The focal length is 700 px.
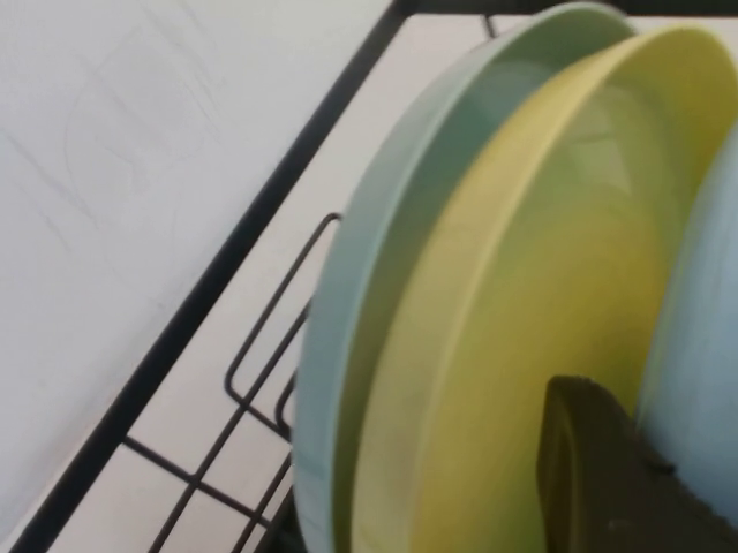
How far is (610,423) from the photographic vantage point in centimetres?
9.5

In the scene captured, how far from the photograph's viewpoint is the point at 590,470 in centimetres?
8.2

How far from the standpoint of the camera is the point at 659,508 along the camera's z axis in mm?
73

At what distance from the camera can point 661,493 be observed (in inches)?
3.01

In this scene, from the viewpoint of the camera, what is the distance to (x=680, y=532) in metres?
0.068

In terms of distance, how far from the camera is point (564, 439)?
0.099 m

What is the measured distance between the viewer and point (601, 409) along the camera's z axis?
0.326 feet

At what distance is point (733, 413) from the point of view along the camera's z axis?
9.3 centimetres

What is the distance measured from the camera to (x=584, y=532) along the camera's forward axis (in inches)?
2.71
